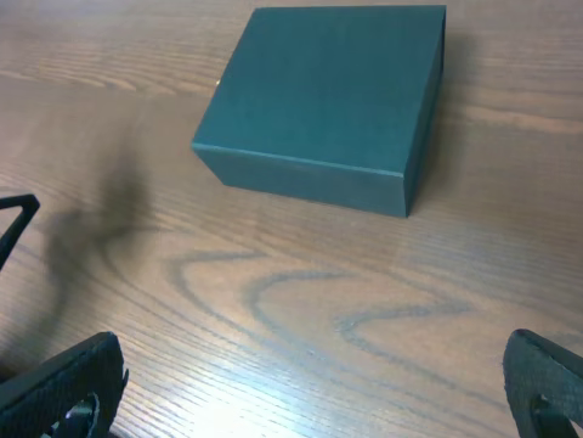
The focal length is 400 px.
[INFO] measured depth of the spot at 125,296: 17 inches
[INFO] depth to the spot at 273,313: 15 inches
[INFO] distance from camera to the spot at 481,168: 14 inches
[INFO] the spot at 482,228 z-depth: 13 inches
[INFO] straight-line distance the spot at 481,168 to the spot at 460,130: 2 inches
